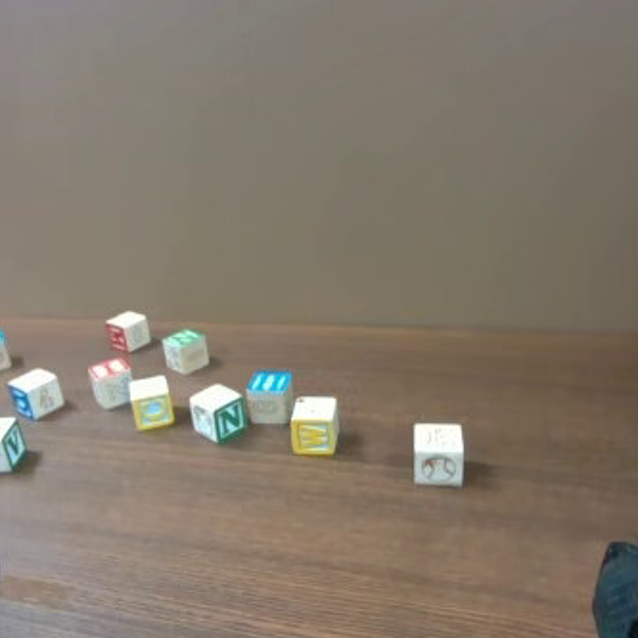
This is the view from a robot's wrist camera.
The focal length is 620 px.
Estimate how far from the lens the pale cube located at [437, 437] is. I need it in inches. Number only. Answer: 15.7
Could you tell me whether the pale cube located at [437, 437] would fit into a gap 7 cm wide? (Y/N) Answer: Y
